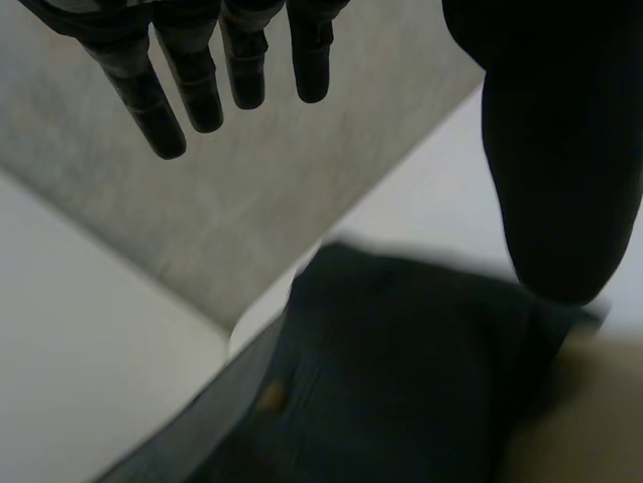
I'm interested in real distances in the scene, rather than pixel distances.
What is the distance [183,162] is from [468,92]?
1.369 feet

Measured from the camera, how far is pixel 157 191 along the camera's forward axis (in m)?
0.55

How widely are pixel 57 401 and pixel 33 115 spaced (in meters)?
0.34

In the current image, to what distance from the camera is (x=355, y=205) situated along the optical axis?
0.60 m

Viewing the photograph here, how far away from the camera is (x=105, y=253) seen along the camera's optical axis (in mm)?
540

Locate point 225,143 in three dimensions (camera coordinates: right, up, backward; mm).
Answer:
(-130, 132, -539)

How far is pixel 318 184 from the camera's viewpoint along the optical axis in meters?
0.58

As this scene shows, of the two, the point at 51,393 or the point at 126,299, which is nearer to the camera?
the point at 51,393

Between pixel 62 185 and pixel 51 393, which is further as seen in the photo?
pixel 62 185

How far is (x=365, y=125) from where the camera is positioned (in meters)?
0.56

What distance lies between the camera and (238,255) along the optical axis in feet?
1.97

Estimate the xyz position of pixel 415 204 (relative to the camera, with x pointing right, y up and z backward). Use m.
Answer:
(0.116, 0.045, -0.488)

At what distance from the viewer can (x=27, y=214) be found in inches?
18.97

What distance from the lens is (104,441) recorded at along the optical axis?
14.67 inches

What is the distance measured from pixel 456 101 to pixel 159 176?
1.422ft

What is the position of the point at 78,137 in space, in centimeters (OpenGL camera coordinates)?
(-31.1, 13.2, -50.4)

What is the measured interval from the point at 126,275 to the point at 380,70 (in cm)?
44.8

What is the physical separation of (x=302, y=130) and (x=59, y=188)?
0.33 m

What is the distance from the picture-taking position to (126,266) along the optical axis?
0.56 m

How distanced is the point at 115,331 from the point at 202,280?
0.16 meters
